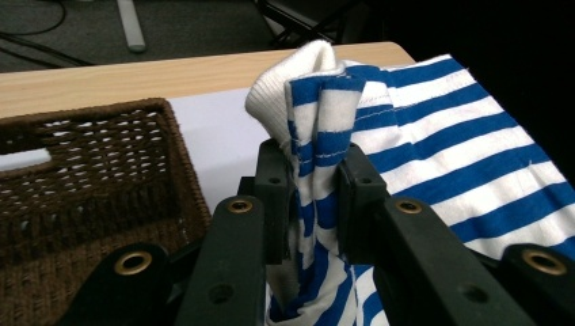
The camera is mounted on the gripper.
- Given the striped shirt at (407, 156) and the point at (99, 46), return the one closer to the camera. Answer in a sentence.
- Of the striped shirt at (407, 156) and the point at (99, 46), the shallower in depth is the striped shirt at (407, 156).
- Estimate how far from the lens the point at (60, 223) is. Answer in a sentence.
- The point at (60, 223) lies at roughly 26.1 centimeters from the camera.
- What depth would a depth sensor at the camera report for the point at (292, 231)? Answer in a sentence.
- From where the picture was taken, the point at (292, 231) is about 9.5 centimeters away.
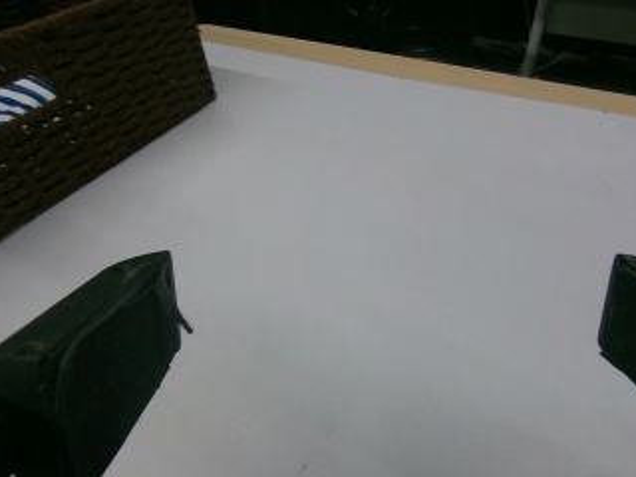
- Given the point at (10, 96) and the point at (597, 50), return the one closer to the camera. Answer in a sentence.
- Of the point at (10, 96) and the point at (597, 50), the shallower in depth is the point at (10, 96).
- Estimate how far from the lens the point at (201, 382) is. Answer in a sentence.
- The point at (201, 382) lies at roughly 23.4 centimeters from the camera.
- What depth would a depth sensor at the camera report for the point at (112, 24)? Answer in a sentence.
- From where the picture was taken, the point at (112, 24) is about 34.8 centimeters away.
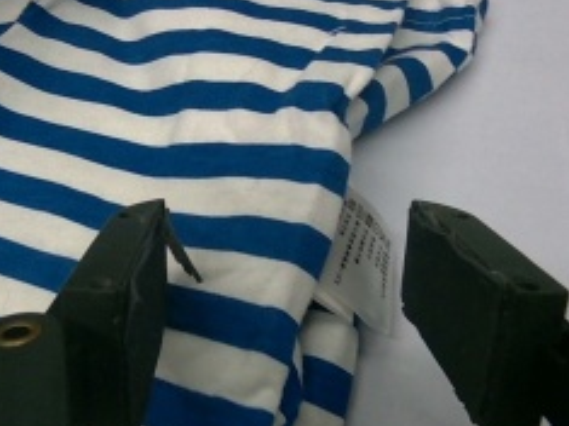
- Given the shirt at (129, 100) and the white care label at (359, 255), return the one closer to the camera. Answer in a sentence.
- Of the shirt at (129, 100) and the white care label at (359, 255), the shallower in depth is the white care label.
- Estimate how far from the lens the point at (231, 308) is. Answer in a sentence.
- The point at (231, 308) lies at roughly 10.2 centimeters from the camera.
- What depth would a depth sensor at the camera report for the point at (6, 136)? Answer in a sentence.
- From where the picture was taken, the point at (6, 136) is about 14.6 centimeters away.
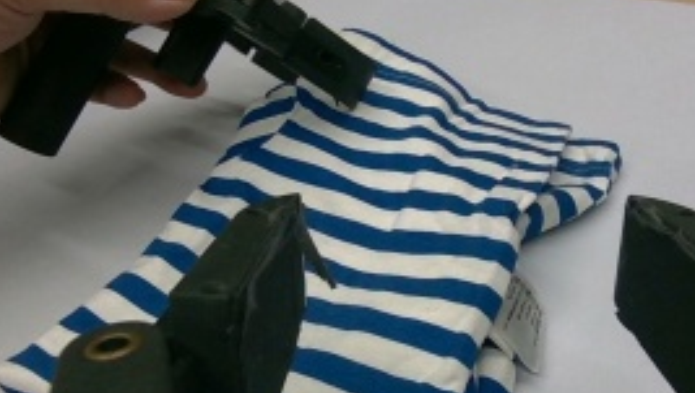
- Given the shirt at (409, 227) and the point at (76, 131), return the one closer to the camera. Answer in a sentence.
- Of the shirt at (409, 227) and the point at (76, 131), the shallower in depth is the shirt at (409, 227).
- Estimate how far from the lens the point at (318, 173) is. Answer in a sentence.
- The point at (318, 173) lies at roughly 23.8 centimeters from the camera.
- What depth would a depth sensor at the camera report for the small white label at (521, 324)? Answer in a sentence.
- From where the picture was taken, the small white label at (521, 324) is about 18.0 centimeters away.
